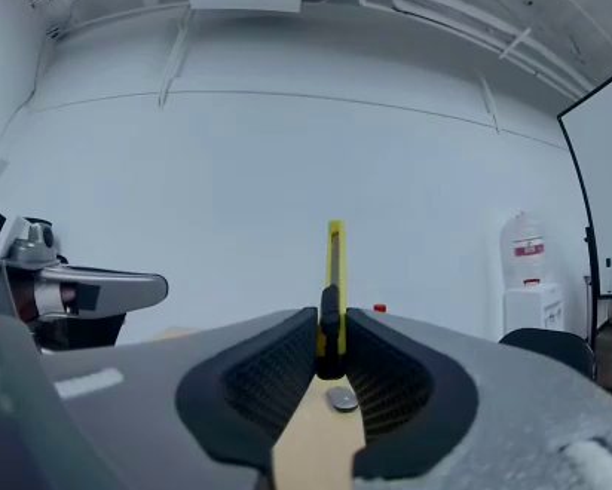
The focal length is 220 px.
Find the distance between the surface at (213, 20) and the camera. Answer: 117.5 centimetres.
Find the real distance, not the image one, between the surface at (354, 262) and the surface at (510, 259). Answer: 101.2 centimetres.
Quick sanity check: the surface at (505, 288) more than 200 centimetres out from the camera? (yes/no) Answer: No.
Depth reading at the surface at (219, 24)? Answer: 117.5 centimetres.
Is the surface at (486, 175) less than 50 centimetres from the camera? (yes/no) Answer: No.
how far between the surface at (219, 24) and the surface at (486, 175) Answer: 229.5 centimetres.
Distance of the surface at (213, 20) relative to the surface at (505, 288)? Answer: 288.8 centimetres.
